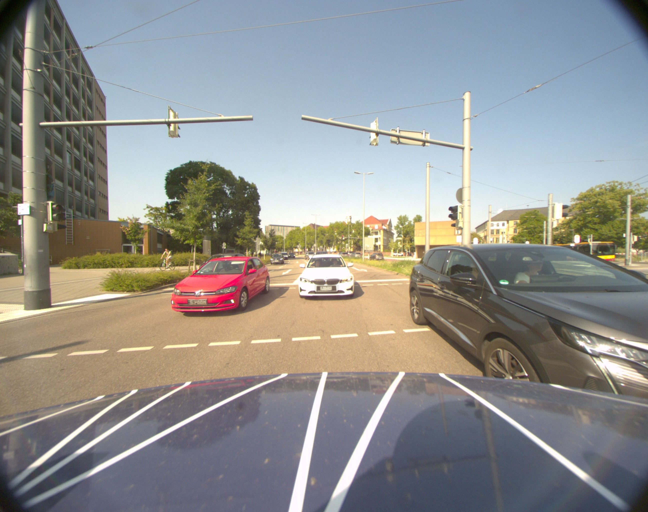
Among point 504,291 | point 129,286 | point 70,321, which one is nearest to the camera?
point 504,291

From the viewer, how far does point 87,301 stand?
8346 millimetres

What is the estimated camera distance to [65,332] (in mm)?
5155

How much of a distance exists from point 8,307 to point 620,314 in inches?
539

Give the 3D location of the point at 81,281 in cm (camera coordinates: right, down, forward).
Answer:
(-1328, 127, 1237)

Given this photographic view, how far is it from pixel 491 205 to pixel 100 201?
7251 centimetres

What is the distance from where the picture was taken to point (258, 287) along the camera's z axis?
295 inches

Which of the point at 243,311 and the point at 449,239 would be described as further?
the point at 449,239

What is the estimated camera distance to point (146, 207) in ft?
219

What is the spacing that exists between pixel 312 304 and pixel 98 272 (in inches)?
796

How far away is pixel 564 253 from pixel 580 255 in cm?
548

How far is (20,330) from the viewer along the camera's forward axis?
542cm

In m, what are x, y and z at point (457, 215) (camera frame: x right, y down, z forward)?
(4.80, -1.56, 8.27)

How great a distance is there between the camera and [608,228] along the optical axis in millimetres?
60060

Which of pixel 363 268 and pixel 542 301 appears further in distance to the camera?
pixel 363 268

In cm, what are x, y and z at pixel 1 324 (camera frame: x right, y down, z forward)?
(-819, 166, 575)

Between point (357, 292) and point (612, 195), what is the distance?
91.5 metres

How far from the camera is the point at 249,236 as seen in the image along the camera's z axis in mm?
26995

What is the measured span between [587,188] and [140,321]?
100 meters

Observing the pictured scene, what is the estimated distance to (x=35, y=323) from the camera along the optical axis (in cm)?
599

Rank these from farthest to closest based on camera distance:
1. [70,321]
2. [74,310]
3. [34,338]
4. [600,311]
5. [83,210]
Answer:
[83,210]
[74,310]
[70,321]
[34,338]
[600,311]

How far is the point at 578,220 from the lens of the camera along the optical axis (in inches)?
2552
